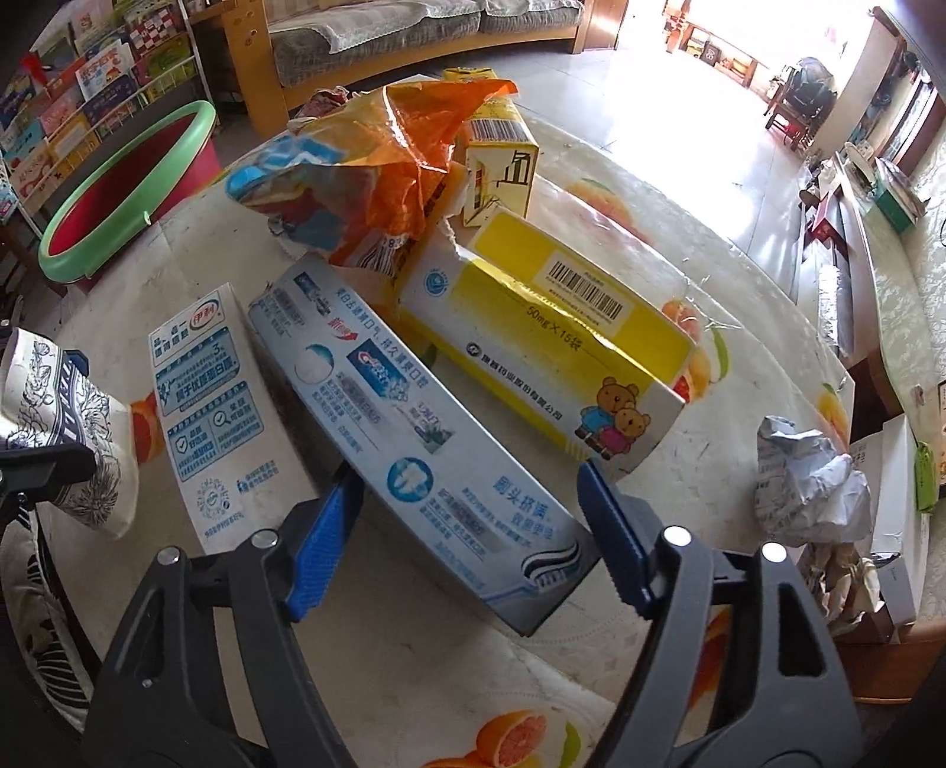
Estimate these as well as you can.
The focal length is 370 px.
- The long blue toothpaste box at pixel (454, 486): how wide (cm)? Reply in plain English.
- Approximately 4 cm.
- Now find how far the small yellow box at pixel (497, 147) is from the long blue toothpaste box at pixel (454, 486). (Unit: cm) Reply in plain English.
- 15 cm
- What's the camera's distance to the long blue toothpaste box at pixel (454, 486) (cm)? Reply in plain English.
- About 10 cm.
